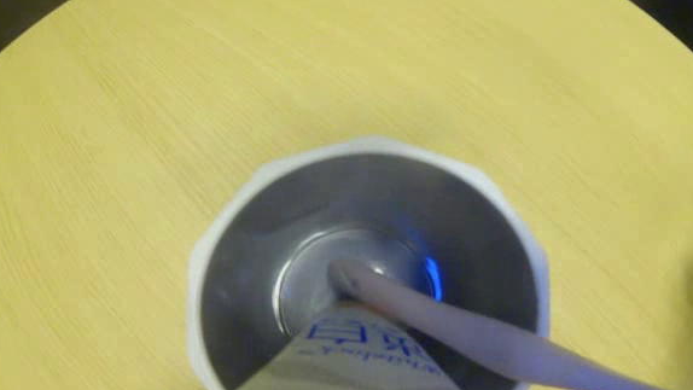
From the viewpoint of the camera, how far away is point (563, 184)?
267 mm

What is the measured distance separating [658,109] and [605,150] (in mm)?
113

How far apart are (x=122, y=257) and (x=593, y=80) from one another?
0.433 m

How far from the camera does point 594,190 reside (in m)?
0.266

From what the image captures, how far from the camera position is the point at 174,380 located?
21.7cm

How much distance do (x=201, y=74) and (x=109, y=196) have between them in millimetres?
131

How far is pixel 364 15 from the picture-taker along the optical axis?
0.298 metres

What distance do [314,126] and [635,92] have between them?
1.037ft

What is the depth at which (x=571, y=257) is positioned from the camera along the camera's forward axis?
0.818ft

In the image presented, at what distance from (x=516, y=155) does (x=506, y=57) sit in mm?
104

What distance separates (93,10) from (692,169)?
656mm

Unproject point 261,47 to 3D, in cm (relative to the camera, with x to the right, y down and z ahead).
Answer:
(-7.0, -13.8, 28.9)

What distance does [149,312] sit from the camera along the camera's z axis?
23.2 cm

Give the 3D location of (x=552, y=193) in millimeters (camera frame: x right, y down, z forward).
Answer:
(158, -4, 264)

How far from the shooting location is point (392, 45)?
29.0 cm

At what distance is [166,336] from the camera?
0.745ft

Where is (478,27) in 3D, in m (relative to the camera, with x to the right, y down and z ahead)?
(0.114, -0.174, 0.298)

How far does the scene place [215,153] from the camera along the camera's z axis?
0.883 ft
